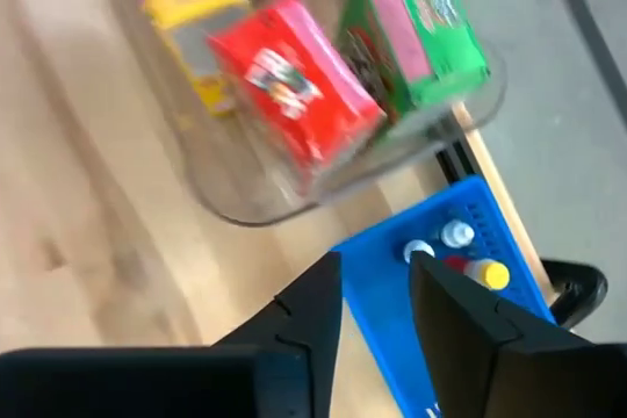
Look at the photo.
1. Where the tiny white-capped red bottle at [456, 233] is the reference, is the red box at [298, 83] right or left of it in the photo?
left
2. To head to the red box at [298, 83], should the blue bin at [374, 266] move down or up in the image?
up
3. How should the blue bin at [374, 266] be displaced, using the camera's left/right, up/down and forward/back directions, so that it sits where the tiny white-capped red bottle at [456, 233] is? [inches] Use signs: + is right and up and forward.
[+2.1, +1.0, -1.1]
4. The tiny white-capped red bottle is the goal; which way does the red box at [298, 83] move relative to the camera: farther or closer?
farther
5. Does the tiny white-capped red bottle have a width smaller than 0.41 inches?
No.
